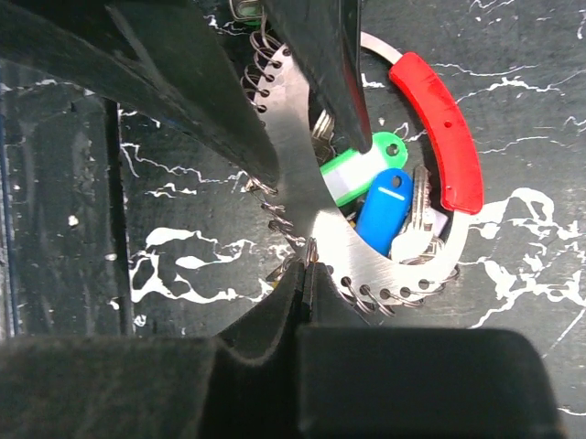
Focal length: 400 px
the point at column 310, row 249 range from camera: 0.159 m
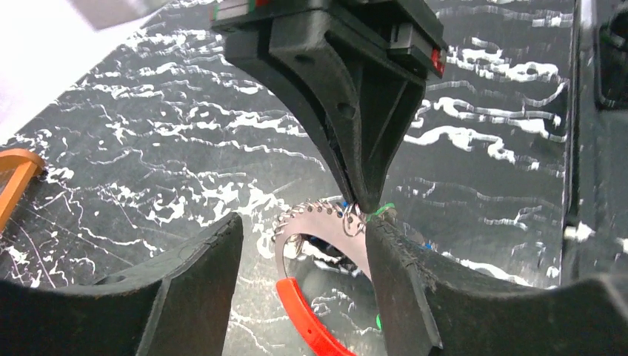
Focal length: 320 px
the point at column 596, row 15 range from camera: 0.338 m
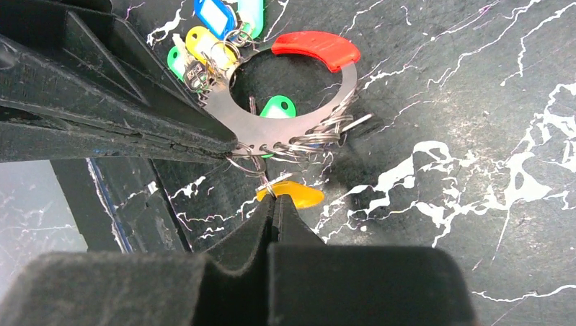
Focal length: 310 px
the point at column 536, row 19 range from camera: 0.167 m
